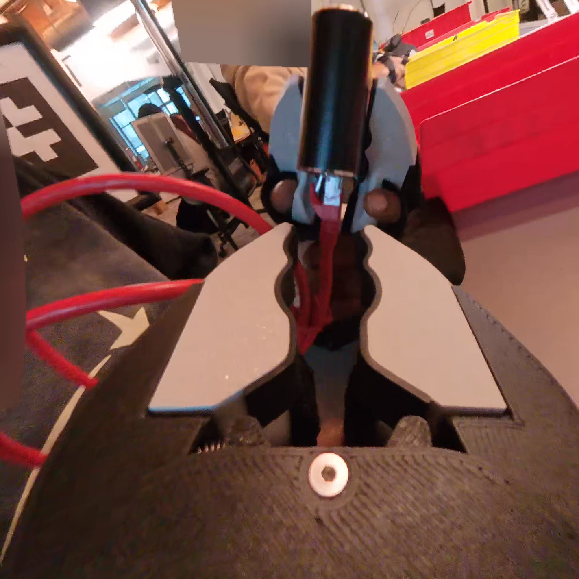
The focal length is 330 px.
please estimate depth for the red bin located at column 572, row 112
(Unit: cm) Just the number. 22.5
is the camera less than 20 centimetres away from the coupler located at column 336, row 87 Yes
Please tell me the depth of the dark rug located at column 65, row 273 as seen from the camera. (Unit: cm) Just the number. 26.1
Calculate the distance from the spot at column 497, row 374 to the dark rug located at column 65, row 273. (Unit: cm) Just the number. 28.3
